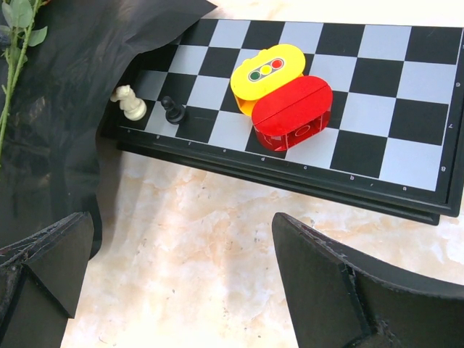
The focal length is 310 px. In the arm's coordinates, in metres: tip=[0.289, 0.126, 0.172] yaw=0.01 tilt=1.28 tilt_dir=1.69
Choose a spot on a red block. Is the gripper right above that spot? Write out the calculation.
Red block: pixel (291, 114)
Going straight down, the gripper lands at: (240, 261)
Offset right in the picture ≈ 0.060 m
Offset up in the picture ≈ 0.099 m
Picture right, in the arm's axes = (cos(yaw), sin(yaw)) = (cos(0.01), sin(0.01)) = (1.000, 0.010)
Picture up, in the arm's axes = (-sin(yaw), cos(yaw)) = (-0.010, 1.000)
Move = offset right × picture right + offset up × picture up = 0.060 × (1.000, 0.010) + 0.099 × (-0.010, 1.000) = (0.059, 0.100) m
Target = tip + move = (0.289, 0.126) + (0.059, 0.100) = (0.348, 0.226) m
Distance to move = √(0.059² + 0.100²) = 0.116 m
Lined up (within 0.02 m)? 0.116 ≥ 0.02, so no
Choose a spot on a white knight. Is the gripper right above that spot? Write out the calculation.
White knight: pixel (133, 106)
Going straight down, the gripper lands at: (240, 261)
Offset right in the picture ≈ -0.088 m
Offset up in the picture ≈ 0.147 m
Picture right, in the arm's axes = (cos(yaw), sin(yaw)) = (cos(0.01), sin(0.01)) = (1.000, 0.010)
Picture up, in the arm's axes = (-sin(yaw), cos(yaw)) = (-0.010, 1.000)
Move = offset right × picture right + offset up × picture up = -0.088 × (1.000, 0.010) + 0.147 × (-0.010, 1.000) = (-0.089, 0.146) m
Target = tip + move = (0.289, 0.126) + (-0.089, 0.146) = (0.200, 0.272) m
Distance to move = √((-0.089)² + 0.146²) = 0.171 m
Lined up (within 0.02 m)? 0.171 ≥ 0.02, so no
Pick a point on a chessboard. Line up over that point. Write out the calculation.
Chessboard: pixel (383, 163)
Going straight down, the gripper lands at: (240, 261)
Offset right in the picture ≈ 0.123 m
Offset up in the picture ≈ 0.063 m
Picture right, in the arm's axes = (cos(yaw), sin(yaw)) = (cos(0.01), sin(0.01)) = (1.000, 0.010)
Picture up, in the arm's axes = (-sin(yaw), cos(yaw)) = (-0.010, 1.000)
Move = offset right × picture right + offset up × picture up = 0.123 × (1.000, 0.010) + 0.063 × (-0.010, 1.000) = (0.122, 0.064) m
Target = tip + move = (0.289, 0.126) + (0.122, 0.064) = (0.411, 0.190) m
Distance to move = √(0.122² + 0.064²) = 0.138 m
Already lined up (within 0.02 m)? 0.138 ≥ 0.02, so no
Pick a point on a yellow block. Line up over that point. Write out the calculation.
Yellow block: pixel (265, 72)
Going straight down, the gripper lands at: (240, 261)
Offset right in the picture ≈ 0.044 m
Offset up in the picture ≈ 0.142 m
Picture right, in the arm's axes = (cos(yaw), sin(yaw)) = (cos(0.01), sin(0.01)) = (1.000, 0.010)
Picture up, in the arm's axes = (-sin(yaw), cos(yaw)) = (-0.010, 1.000)
Move = offset right × picture right + offset up × picture up = 0.044 × (1.000, 0.010) + 0.142 × (-0.010, 1.000) = (0.043, 0.142) m
Target = tip + move = (0.289, 0.126) + (0.043, 0.142) = (0.332, 0.268) m
Distance to move = √(0.043² + 0.142²) = 0.148 m
Already lined up (within 0.02 m)? 0.148 ≥ 0.02, so no
